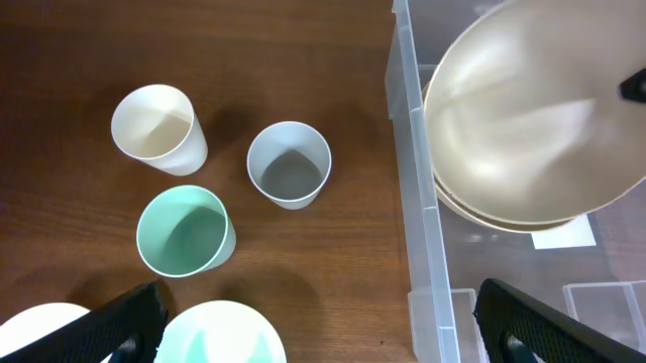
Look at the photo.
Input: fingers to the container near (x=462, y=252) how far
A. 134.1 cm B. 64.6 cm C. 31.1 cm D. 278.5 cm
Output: C.
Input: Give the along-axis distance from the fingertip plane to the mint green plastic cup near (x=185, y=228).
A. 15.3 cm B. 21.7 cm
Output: B.
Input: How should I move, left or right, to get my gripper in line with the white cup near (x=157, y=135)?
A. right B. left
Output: B.
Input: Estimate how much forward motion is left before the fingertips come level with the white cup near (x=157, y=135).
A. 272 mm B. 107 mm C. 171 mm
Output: A.
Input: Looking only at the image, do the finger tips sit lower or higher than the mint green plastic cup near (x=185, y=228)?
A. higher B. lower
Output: B.
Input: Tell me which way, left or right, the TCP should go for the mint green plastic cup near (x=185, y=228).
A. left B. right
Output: A.
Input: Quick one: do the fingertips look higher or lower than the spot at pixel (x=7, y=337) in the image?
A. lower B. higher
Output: B.
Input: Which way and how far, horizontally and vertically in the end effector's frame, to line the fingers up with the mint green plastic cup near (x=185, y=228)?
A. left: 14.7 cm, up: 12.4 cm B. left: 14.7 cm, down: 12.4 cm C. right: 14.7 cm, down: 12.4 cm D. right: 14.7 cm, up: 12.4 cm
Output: B.
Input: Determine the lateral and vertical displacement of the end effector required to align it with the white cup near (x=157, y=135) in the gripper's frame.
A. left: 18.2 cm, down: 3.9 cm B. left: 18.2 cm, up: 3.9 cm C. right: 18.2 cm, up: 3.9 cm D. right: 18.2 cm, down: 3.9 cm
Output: A.
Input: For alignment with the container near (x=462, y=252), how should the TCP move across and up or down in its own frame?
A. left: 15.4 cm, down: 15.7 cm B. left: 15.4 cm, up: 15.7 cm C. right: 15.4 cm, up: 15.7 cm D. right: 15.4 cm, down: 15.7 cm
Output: D.
